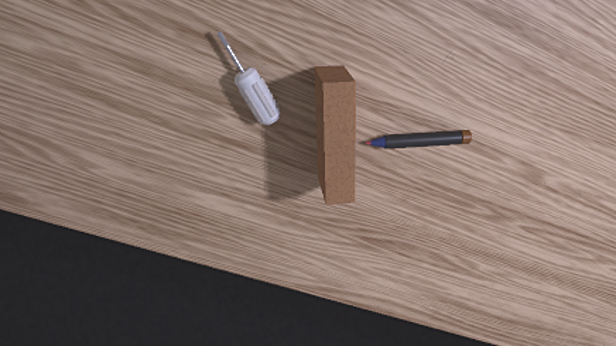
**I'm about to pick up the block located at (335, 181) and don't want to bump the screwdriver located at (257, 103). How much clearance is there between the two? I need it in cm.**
2.8

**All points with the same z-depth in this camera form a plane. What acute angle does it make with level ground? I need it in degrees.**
24

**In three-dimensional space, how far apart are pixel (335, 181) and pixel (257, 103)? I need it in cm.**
8.0

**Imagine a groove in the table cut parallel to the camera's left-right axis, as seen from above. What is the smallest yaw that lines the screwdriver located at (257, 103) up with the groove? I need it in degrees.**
62

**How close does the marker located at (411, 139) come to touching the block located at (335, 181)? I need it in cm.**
1.7

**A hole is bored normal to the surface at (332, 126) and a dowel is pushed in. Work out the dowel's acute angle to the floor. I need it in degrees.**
90

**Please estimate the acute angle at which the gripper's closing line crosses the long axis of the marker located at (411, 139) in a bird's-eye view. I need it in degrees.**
1

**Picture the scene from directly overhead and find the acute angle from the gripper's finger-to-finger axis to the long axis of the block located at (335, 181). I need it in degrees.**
88

